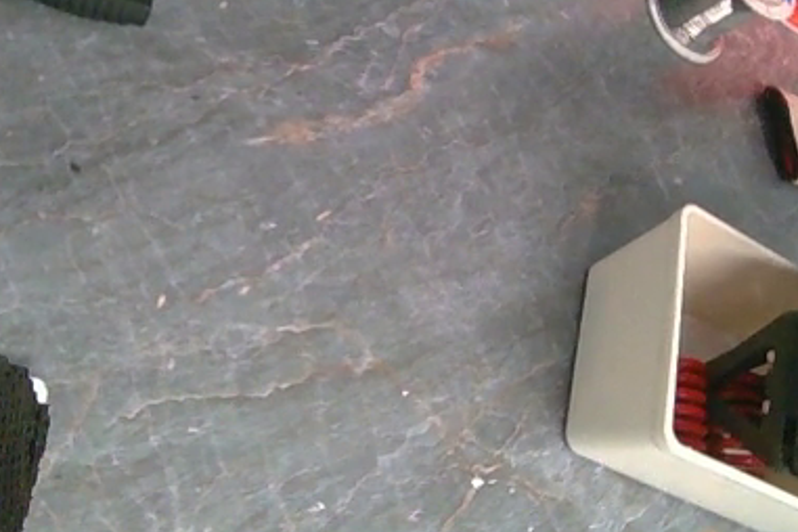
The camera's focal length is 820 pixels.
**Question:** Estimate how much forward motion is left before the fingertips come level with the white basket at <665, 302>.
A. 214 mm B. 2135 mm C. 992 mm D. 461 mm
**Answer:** A

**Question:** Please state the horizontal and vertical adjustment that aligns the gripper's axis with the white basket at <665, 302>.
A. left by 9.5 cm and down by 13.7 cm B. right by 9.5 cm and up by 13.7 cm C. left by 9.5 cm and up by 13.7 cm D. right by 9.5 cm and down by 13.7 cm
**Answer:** D

